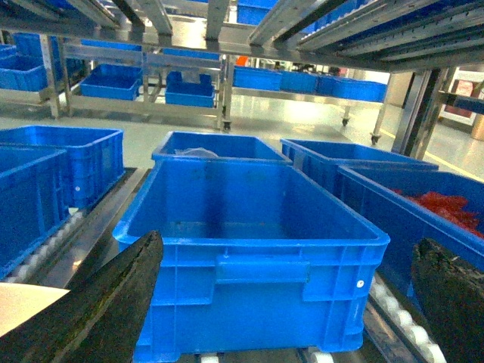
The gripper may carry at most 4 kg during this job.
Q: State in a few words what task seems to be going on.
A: Handling bins on a storage rack
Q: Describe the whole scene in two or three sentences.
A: Blue plastic crates sit on a metal rack with several levels and rails. One crate is front and center, and a crate on the right holds something red. Dark gripper fingers show at the lower left and lower right.
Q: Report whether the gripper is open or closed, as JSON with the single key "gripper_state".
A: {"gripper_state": "open"}
Q: Determine how far the end effector tips are from the blue crate at pixel x=249, y=250. (Unit: centimetres)
A: 23.5 centimetres
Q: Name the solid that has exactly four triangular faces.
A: A tetrahedron
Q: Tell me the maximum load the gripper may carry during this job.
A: The gripper may carry at most 4 kg.
